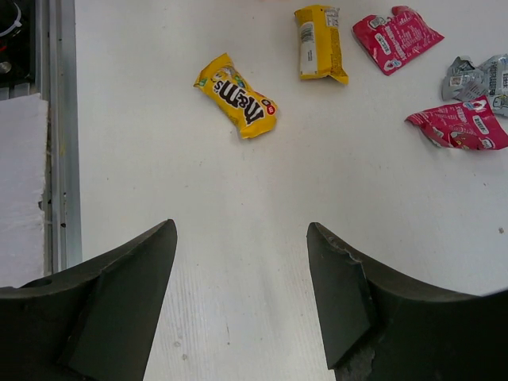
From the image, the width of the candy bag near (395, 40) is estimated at three inches.
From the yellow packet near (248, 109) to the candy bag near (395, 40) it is nine inches.
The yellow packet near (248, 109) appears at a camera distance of fifteen inches.
